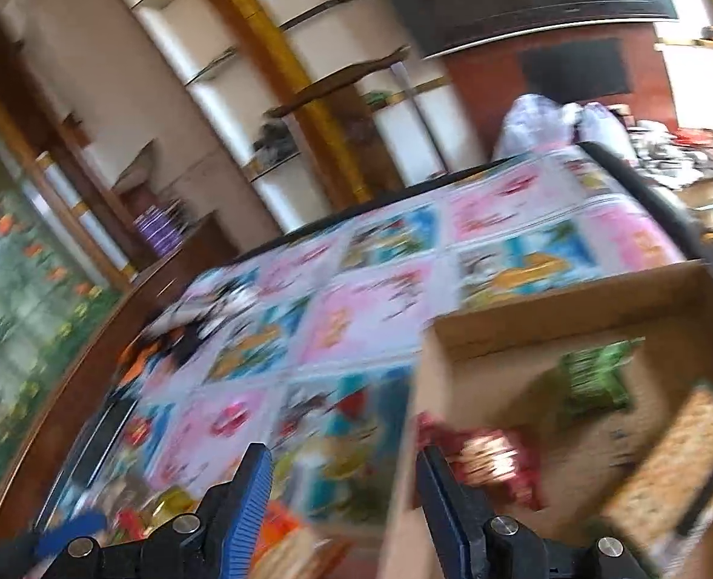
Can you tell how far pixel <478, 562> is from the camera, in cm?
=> 6.1 cm
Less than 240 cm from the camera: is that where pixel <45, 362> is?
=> yes
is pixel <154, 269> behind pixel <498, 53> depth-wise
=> yes
